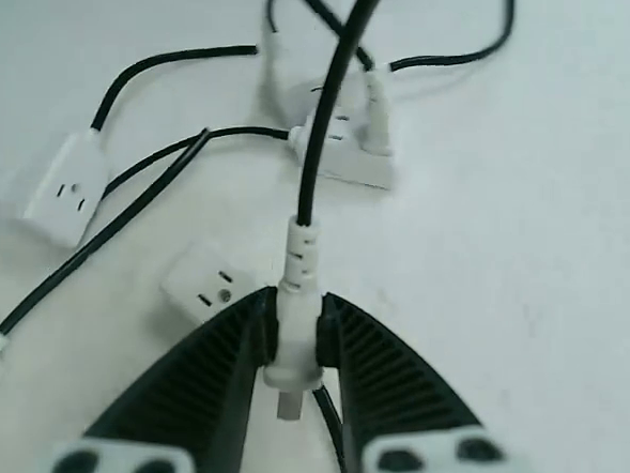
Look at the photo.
Of the surface at (234, 72) and the surface at (122, 317), the more remote from the camera is the surface at (234, 72).
The Euclidean distance from the surface at (195, 365) to the surface at (19, 72) measures 269 millimetres.
The distance between the lens and the surface at (121, 428) is 82 millimetres.
The surface at (19, 72) sits 287 millimetres from the camera.
From where the picture was taken, the surface at (615, 157) is about 214 millimetres away.
The vector from the surface at (615, 157) to the surface at (234, 72) has a length of 194 millimetres.
The camera depth at the surface at (292, 124) is 238 millimetres.
